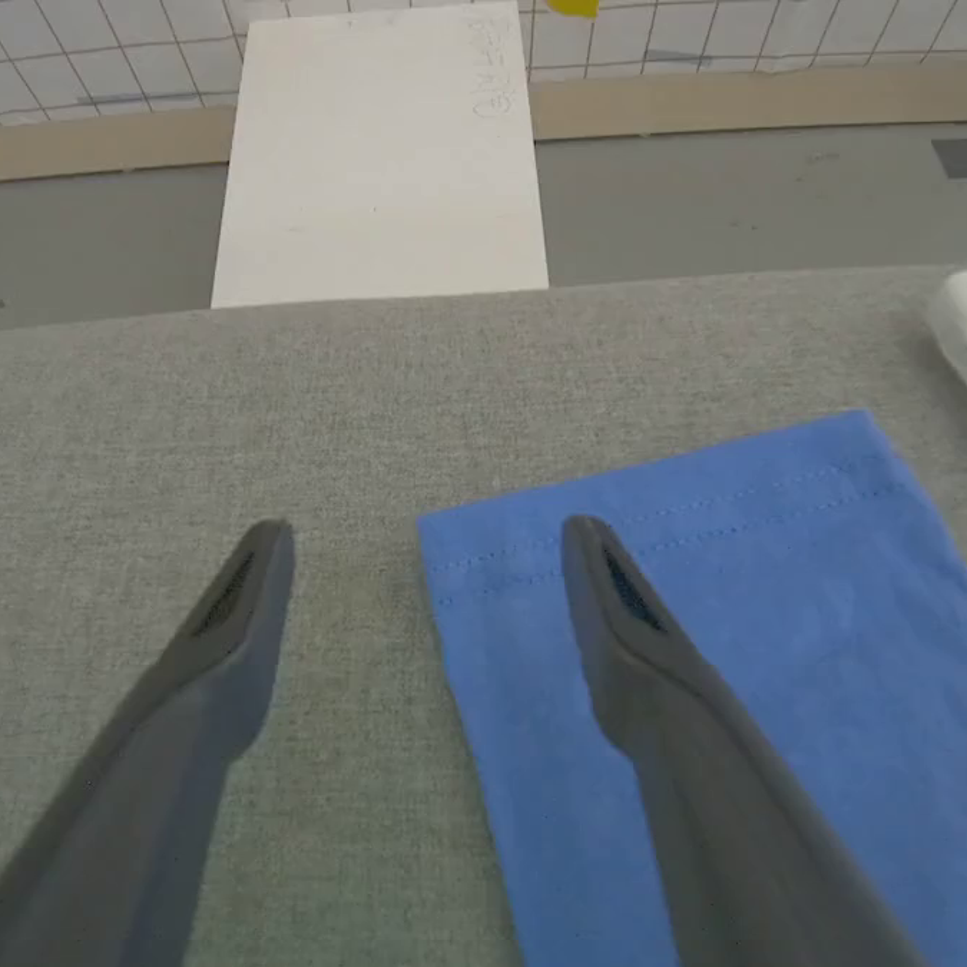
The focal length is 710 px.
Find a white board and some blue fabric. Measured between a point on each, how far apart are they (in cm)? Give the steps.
White board: at (381, 181), depth ≈ 50.4 cm
Blue fabric: at (782, 532), depth ≈ 15.5 cm
Offset in the image plane ≈ 25.2 cm
Depth offset = 50.4 - 15.5 = 34.9 cm
Straight-line distance = √(offset in the image plane² + depth offset²) = √(25.2² + 34.9²) = 43.0 cm
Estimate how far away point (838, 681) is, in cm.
14.0
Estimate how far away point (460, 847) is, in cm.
13.6
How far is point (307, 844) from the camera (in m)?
0.139
